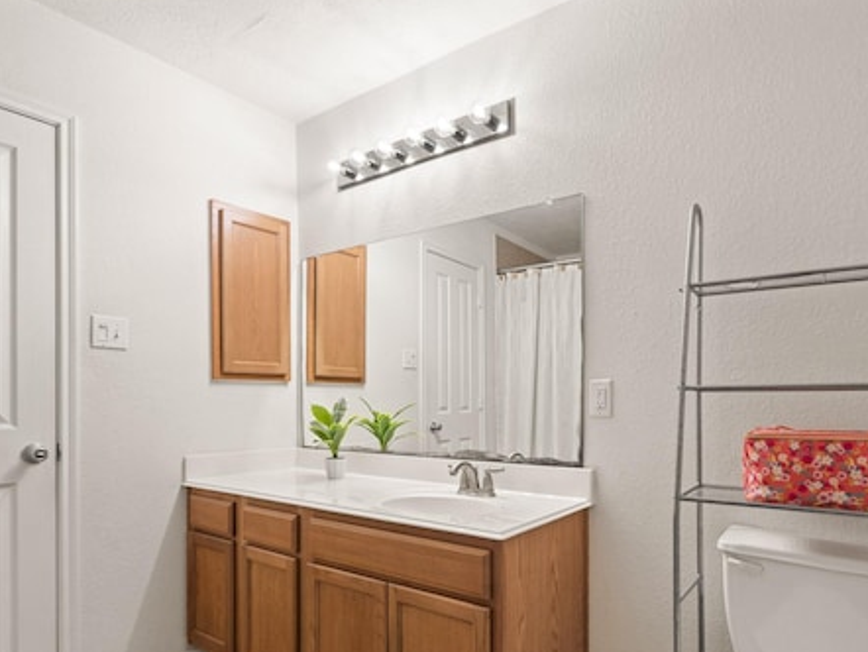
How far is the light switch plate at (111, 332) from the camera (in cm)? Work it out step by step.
Edge pixels: (89, 332), (129, 332)
Physical size ≈ 14.1 cm
Apparent size = 129 - 89 = 40 px
Focal length ≈ 570 px
Distance from the camera = focal length × physical size / apparent size = 570 × 14.1 / 40 = 200.9 cm
